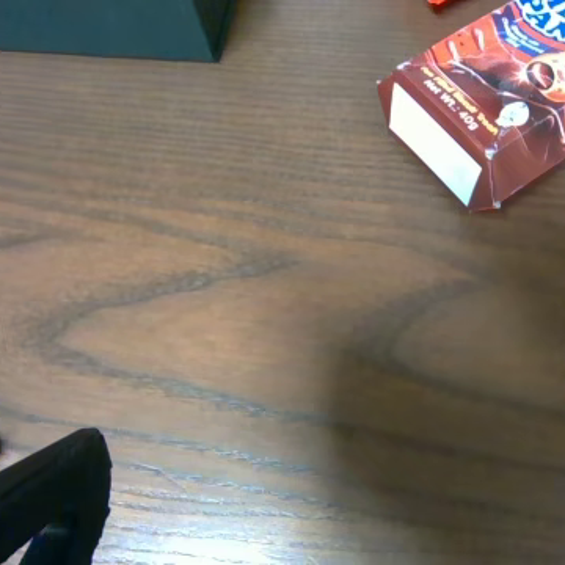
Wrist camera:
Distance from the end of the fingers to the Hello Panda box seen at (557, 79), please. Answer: Approx. 176 millimetres.
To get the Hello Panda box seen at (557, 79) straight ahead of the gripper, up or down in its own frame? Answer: Up.
